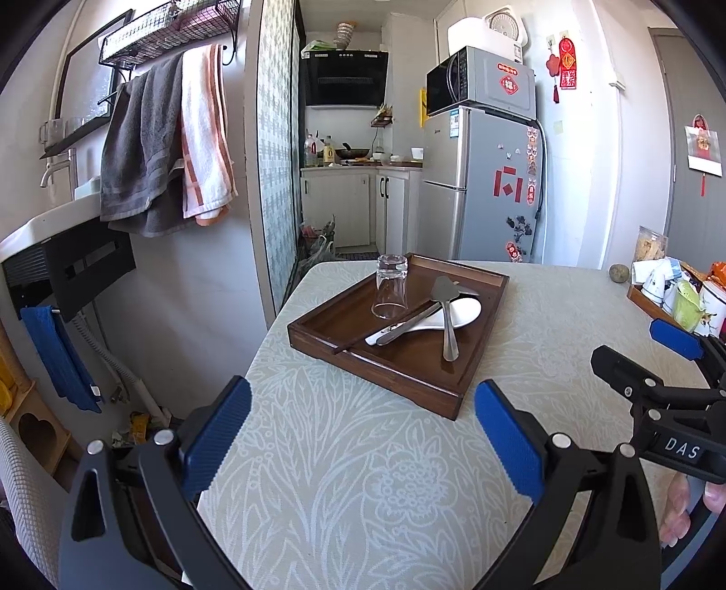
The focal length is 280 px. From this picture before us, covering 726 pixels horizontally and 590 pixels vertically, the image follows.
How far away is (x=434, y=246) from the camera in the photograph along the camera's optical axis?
3.697 feet

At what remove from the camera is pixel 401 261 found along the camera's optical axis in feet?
0.960

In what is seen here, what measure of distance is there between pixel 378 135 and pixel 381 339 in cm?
247.3

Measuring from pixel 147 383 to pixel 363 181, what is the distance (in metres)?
1.919

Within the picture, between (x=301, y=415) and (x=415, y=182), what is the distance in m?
1.254

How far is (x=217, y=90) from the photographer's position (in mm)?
378

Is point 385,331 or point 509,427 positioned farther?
point 385,331

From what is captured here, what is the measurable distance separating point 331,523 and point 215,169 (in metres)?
0.567

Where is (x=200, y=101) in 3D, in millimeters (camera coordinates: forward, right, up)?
(368, -306, 380)

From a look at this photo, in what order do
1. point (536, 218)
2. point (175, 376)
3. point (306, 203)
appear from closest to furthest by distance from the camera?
point (175, 376), point (536, 218), point (306, 203)

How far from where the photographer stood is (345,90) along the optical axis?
1.952 m

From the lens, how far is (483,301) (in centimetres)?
35.2

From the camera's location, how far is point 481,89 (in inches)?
27.17

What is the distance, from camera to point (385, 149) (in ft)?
7.260

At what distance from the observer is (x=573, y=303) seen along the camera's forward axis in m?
0.362

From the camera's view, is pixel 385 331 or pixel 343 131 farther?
pixel 343 131

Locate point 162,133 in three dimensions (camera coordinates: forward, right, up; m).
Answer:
(0.357, -0.373, 0.313)
